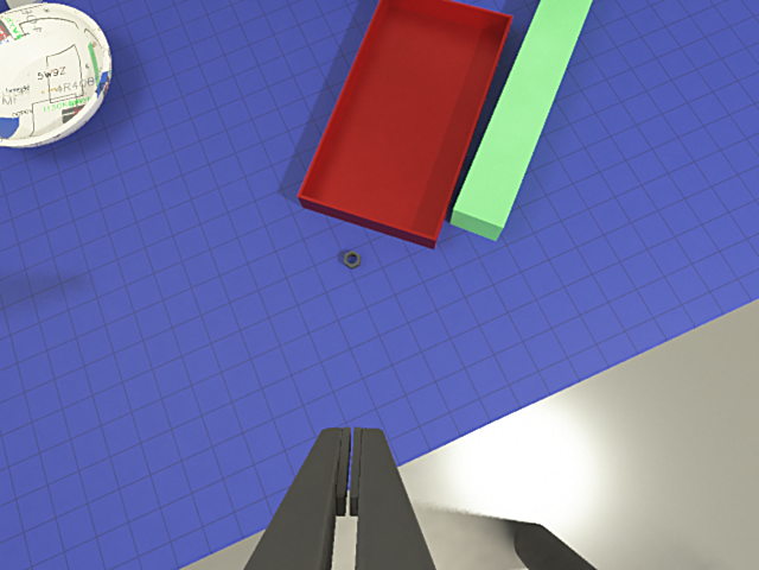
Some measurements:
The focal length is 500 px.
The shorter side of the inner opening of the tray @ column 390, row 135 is 0.08 m.
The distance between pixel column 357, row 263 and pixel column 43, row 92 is 0.25 m.
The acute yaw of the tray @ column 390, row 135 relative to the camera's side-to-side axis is 70°.
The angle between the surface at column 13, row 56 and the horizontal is 38°.
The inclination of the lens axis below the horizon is 76°.
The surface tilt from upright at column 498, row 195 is 90°.
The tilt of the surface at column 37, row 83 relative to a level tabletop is 0°.
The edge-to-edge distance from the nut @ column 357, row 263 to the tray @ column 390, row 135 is 0.02 m.
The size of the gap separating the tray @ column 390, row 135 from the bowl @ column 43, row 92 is 0.14 m.
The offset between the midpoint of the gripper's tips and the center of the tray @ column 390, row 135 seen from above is 0.20 m.
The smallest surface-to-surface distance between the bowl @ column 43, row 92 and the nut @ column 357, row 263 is 0.18 m.
